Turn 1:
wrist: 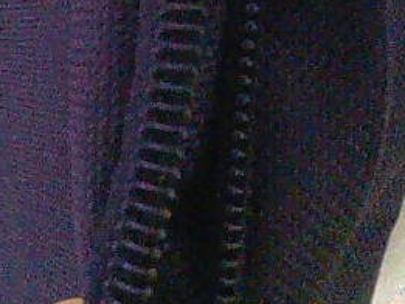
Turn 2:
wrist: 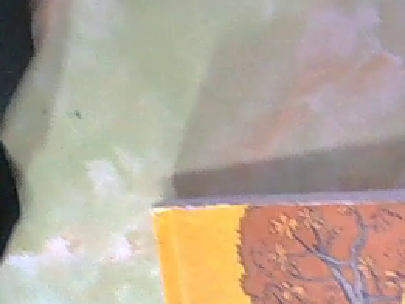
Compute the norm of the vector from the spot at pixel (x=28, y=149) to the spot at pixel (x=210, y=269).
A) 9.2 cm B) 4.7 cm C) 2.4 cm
A) 9.2 cm
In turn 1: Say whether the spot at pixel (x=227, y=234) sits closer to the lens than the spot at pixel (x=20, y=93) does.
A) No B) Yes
B) Yes
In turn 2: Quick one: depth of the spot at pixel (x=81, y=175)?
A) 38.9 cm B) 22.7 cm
B) 22.7 cm
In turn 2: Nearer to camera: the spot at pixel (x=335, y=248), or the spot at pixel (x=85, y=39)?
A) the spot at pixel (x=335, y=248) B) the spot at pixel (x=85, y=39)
A) the spot at pixel (x=335, y=248)
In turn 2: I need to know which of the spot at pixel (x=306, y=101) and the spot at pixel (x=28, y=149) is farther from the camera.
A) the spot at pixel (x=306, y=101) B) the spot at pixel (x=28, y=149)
B) the spot at pixel (x=28, y=149)
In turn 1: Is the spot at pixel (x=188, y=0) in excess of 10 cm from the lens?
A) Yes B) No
B) No
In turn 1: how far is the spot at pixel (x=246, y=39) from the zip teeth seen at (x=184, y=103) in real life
1.0 cm
